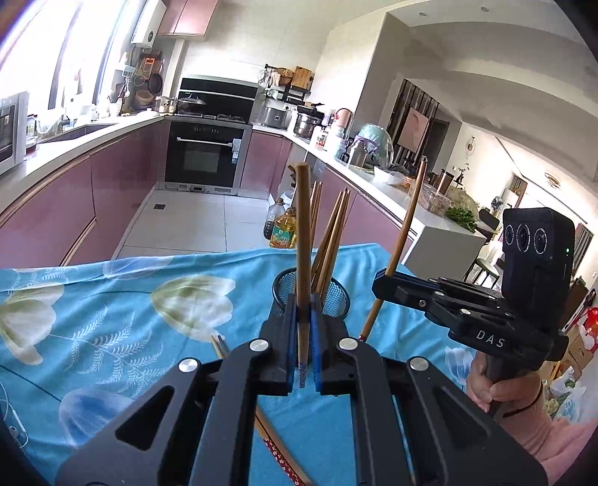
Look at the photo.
> How far away does the built-in oven at (204, 155) sit from the point where this was shot? A rough figure will do.
roughly 7 feet
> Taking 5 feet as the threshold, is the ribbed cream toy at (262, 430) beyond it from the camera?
I can't tell, because I don't see any ribbed cream toy.
> How far away from the viewer does the spot at (479, 185) sit? A rough figure will do.
roughly 12 feet
